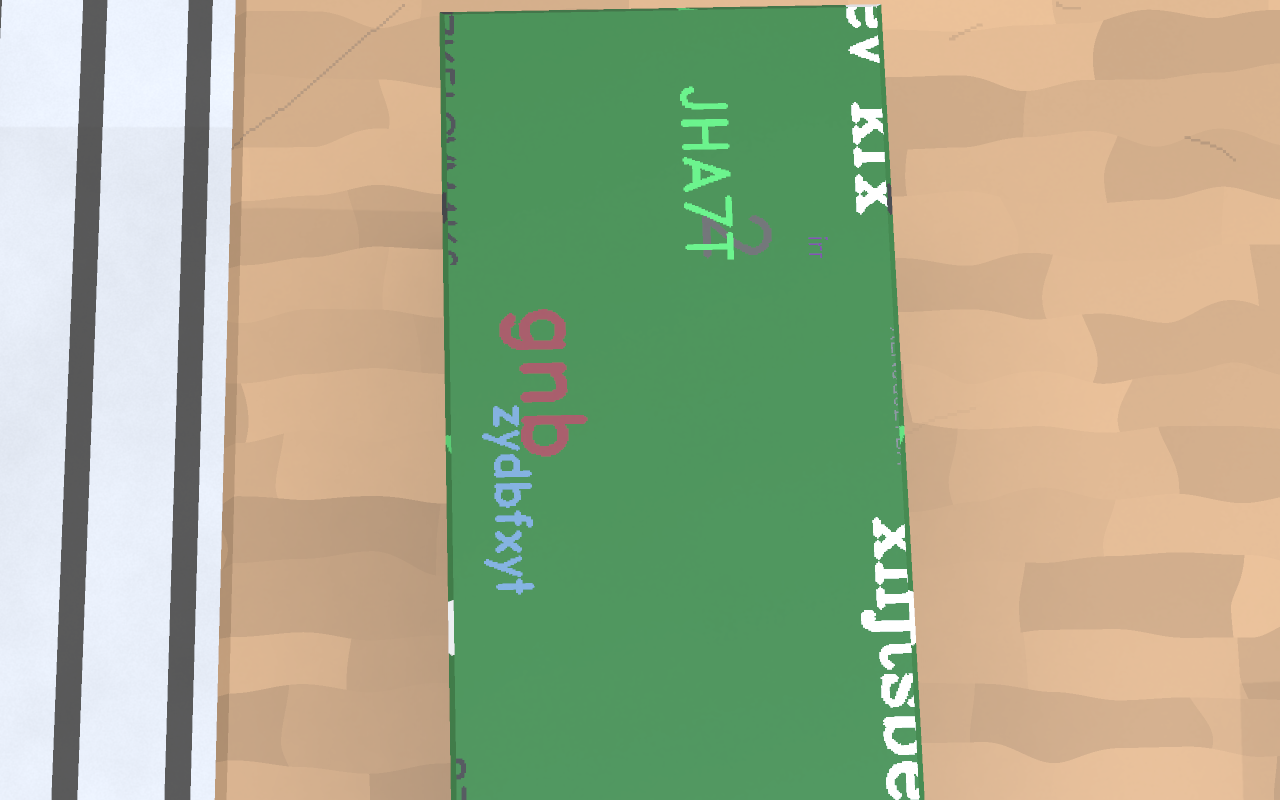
**between the surface at [178, 744] and the surface at [1043, 220] which is further from camera
(1) the surface at [1043, 220]
(2) the surface at [178, 744]**
2

**quick q: the surface at [623, 554] under 10 inches from the cam?
(1) Yes
(2) No**
2

**Need depth of the surface at [551, 23] from the camera.
(1) 58 inches
(2) 126 inches
(3) 12 inches
(4) 27 inches**
4

**Is the camera closer to the surface at [143, 370] than to the surface at [538, 91]?
(1) No
(2) Yes**
1

**Give me the range from the camera to the surface at [811, 776].
(1) 25 inches
(2) 42 inches**
1

**Quick check: how far is the surface at [1043, 220] from the surface at [178, 744]?
(1) 29 inches
(2) 18 inches
(3) 12 inches
(4) 45 inches**
1

**How distant is the surface at [538, 91] from the surface at [811, 776]?
(1) 10 inches
(2) 7 inches
(3) 15 inches
(4) 4 inches**
4

